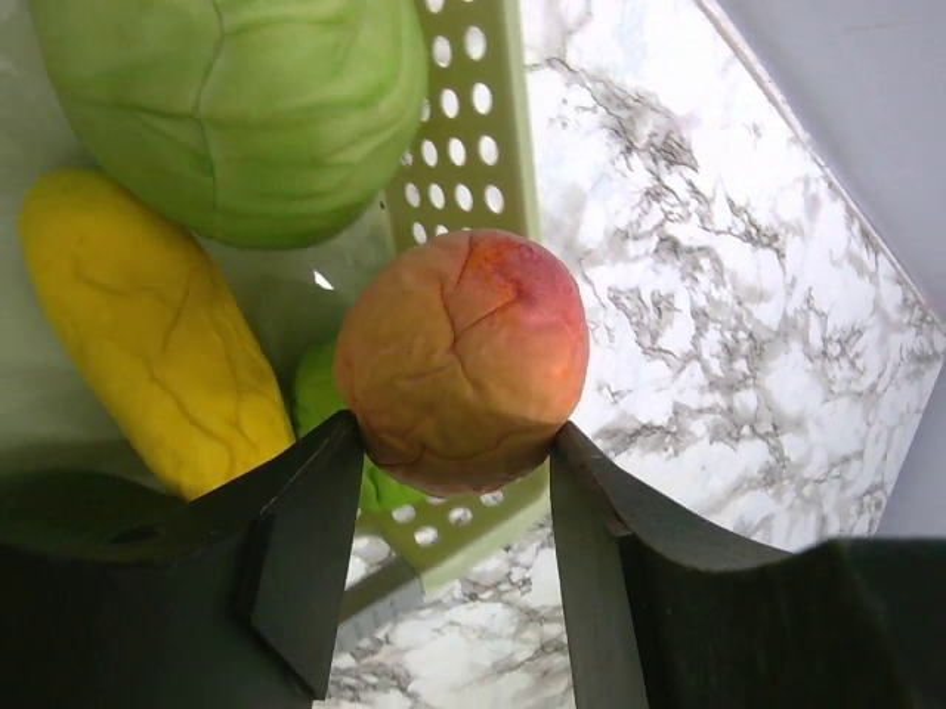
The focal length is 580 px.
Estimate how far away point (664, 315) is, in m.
0.372
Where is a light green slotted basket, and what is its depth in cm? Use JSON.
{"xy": [464, 176], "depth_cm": 18.9}
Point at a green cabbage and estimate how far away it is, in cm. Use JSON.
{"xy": [257, 118], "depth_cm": 11.2}
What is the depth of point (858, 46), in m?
0.329
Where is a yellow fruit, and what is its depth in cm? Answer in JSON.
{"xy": [142, 310], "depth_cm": 15.1}
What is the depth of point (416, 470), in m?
0.131
